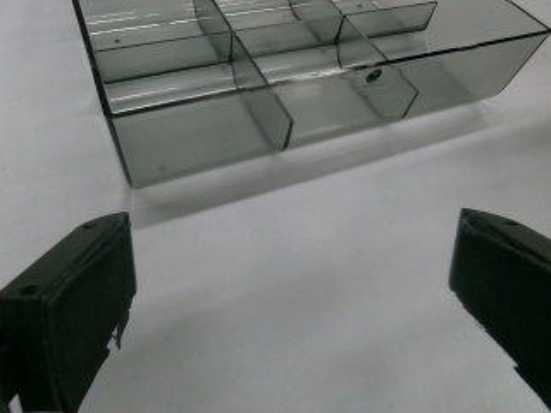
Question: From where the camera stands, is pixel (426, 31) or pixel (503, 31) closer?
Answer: Pixel (503, 31).

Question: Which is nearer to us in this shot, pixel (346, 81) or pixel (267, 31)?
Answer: Pixel (346, 81).

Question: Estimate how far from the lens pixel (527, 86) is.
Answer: ~216 millimeters.

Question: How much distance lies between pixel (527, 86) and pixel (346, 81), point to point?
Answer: ~146 millimeters.

